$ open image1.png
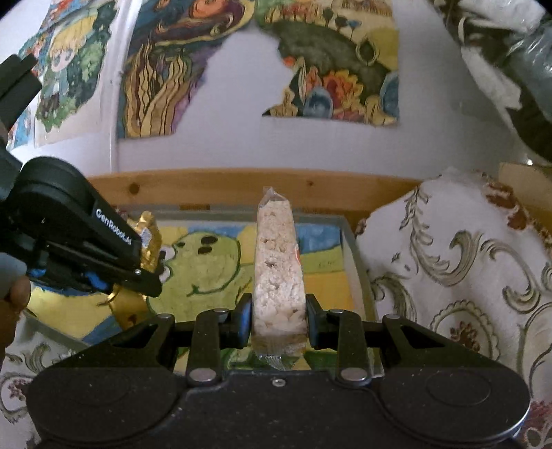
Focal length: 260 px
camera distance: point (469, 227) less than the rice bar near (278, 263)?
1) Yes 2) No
2
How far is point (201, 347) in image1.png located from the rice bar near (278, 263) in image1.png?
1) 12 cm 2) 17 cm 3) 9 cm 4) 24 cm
3
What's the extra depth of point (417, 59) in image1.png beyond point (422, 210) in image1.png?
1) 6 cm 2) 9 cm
2
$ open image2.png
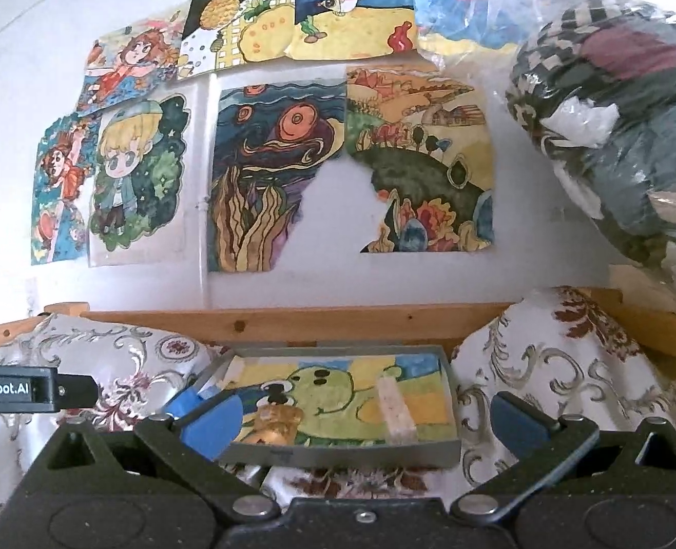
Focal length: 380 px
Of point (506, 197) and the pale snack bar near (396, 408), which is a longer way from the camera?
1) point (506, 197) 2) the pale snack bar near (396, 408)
1
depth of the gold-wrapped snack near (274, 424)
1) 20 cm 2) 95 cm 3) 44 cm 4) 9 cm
3
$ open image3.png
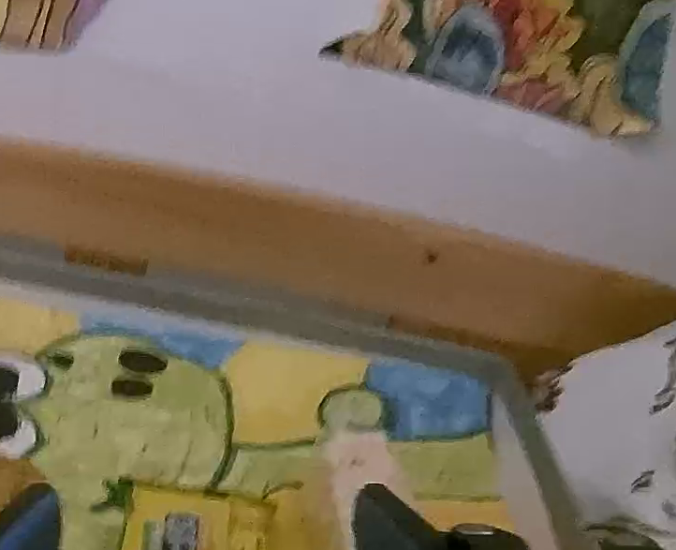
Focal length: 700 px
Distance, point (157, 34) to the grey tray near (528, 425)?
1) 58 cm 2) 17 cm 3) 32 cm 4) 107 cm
3
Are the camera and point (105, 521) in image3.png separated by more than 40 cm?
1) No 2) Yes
1
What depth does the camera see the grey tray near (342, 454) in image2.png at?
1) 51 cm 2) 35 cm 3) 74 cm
2
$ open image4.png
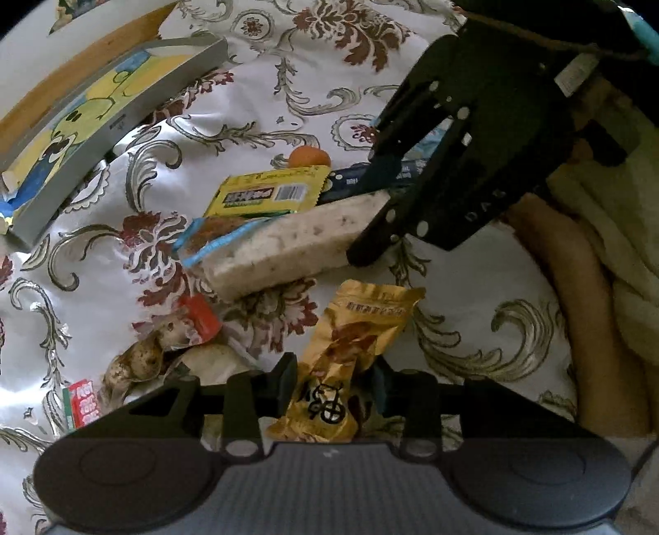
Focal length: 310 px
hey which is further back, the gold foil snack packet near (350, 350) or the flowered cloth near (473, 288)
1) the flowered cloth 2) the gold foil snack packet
1
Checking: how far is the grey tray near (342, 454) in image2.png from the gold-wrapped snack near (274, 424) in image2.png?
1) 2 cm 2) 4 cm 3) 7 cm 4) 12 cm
4
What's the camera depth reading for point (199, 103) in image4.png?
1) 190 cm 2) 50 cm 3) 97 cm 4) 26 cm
4
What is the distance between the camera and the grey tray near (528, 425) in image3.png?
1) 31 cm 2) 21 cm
1
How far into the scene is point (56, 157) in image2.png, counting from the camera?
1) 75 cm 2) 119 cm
1
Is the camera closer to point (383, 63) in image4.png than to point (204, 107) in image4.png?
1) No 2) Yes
1
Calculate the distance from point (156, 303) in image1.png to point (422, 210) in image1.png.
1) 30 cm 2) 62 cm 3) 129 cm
1
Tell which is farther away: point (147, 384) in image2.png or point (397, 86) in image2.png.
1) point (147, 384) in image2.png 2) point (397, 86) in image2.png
2
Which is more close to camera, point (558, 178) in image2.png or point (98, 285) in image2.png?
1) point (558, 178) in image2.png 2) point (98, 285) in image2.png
1
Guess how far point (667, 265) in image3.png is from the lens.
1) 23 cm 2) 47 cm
2
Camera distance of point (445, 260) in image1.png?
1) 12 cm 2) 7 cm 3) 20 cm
3
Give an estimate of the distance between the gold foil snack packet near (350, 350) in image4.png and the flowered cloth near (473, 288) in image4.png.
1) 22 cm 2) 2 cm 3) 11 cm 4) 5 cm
3
